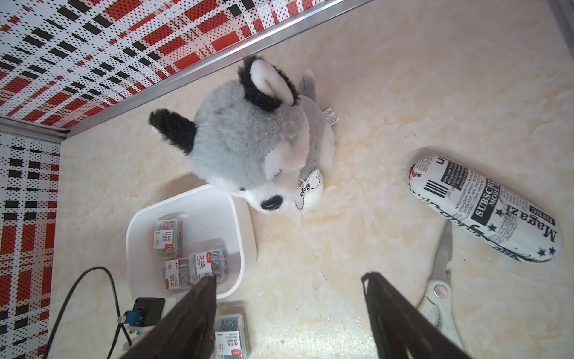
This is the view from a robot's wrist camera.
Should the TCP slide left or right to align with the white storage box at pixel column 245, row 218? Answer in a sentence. The white storage box at pixel column 245, row 218 is positioned to the gripper's left.
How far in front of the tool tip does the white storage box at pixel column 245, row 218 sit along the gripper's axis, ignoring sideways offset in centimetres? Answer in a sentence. The approach depth from the fingertips to the white storage box at pixel column 245, row 218 is about 21.3 centimetres.
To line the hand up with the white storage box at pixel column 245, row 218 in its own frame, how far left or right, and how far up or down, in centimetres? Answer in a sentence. Aligning the claw with the white storage box at pixel column 245, row 218 in the gripper frame takes 7.7 centimetres to the left and 12.4 centimetres down.
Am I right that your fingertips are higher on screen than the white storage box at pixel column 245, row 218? No.
